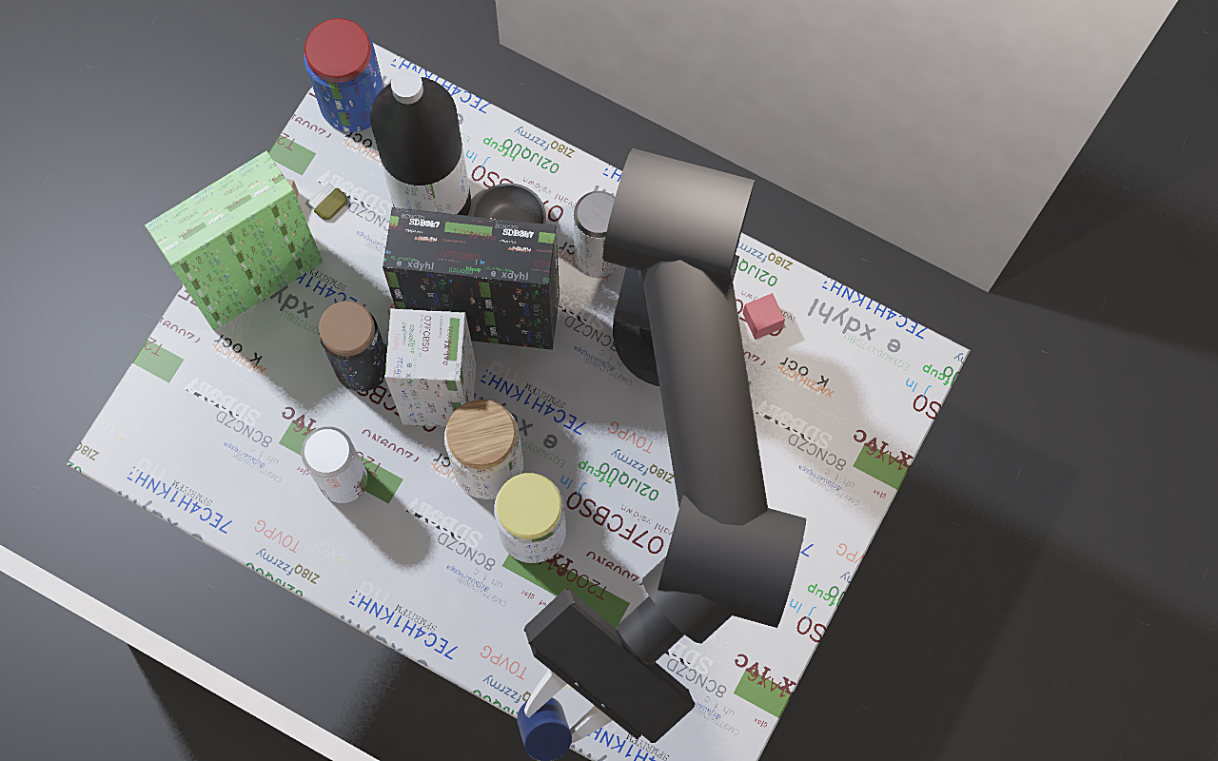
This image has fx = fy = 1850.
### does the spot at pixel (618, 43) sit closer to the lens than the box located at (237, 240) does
No

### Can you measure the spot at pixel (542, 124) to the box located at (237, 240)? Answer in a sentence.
It's about 0.97 metres.

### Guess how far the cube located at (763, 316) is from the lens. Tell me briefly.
2.02 metres from the camera.

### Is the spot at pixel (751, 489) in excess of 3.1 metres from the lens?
No

